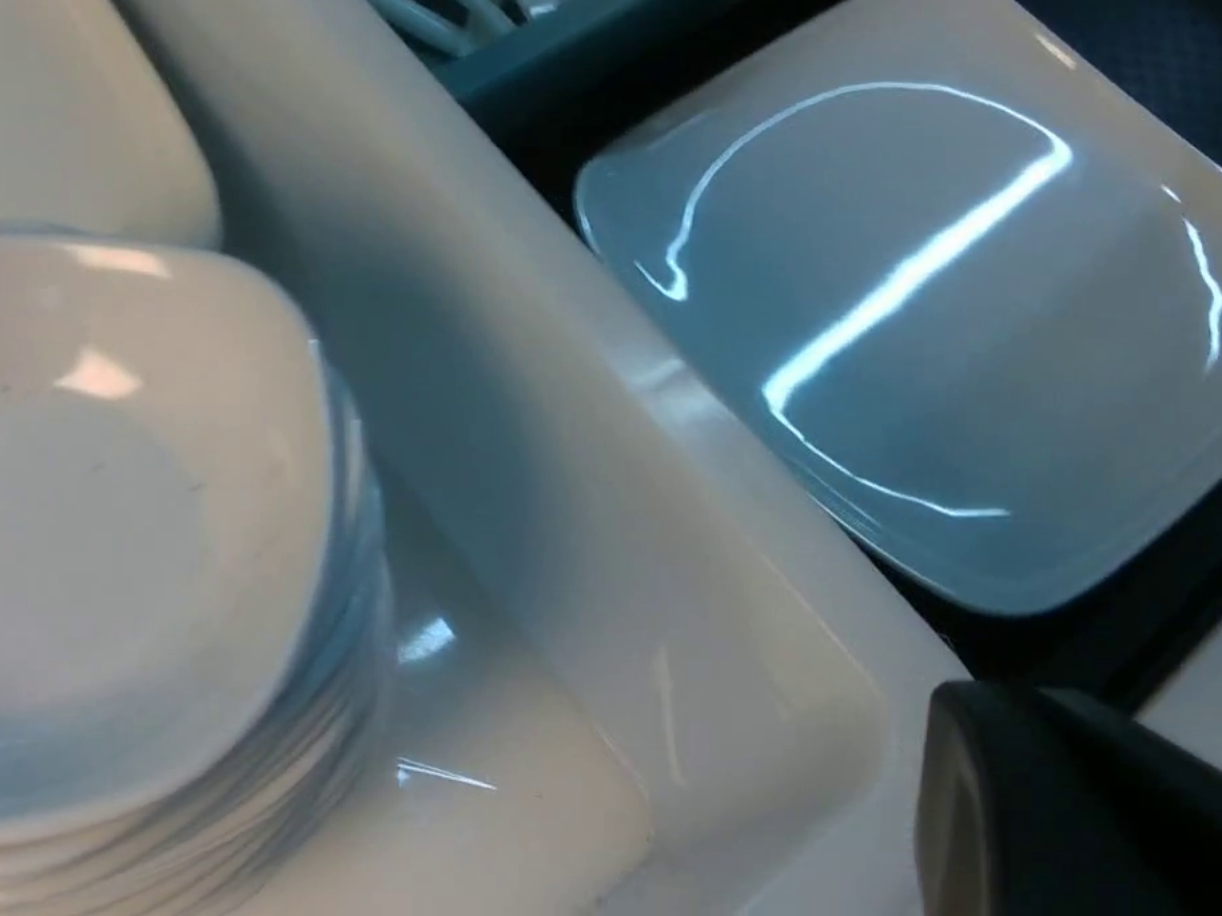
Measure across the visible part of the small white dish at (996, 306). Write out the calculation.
Actual size: about 24.0 cm
Edge pixels: (753, 56), (1197, 500)
Size in the image = sqrt((1197 - 753)^2 + (500 - 56)^2) = 628 px
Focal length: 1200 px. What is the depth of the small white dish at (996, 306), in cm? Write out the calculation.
Distance from the camera = focal length * actual size / size in the image = 1200 * 24.0 / 628 = 45.9 cm
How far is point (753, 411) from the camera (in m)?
0.423
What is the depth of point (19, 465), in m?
0.255
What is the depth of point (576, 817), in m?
0.359
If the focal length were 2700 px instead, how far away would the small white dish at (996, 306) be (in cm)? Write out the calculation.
Distance from the camera = focal length * actual size / size in the image = 2700 * 24.0 / 628 = 103.2 cm
